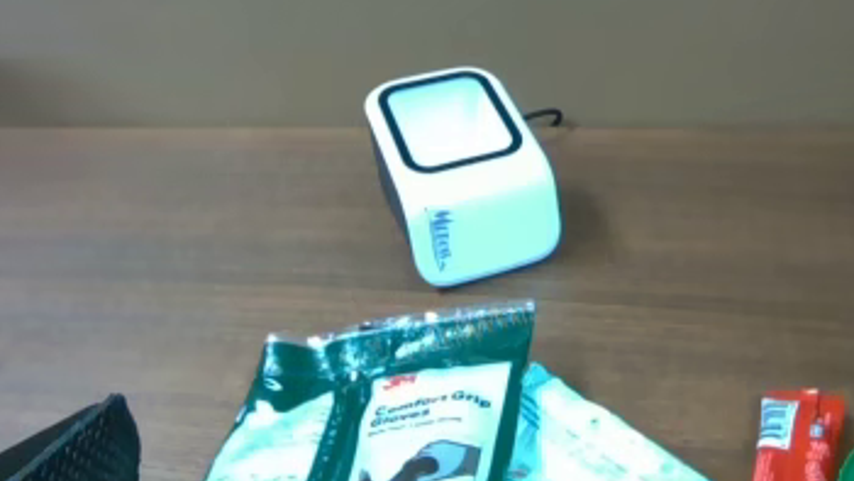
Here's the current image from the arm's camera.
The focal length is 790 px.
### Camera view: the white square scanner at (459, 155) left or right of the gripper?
left

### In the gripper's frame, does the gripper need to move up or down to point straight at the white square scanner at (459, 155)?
down

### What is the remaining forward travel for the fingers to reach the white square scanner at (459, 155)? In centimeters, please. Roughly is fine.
34 centimeters

